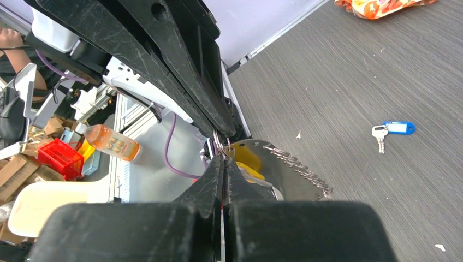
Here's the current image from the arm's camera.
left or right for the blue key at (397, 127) right
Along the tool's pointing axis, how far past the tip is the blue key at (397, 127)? 18.4 cm
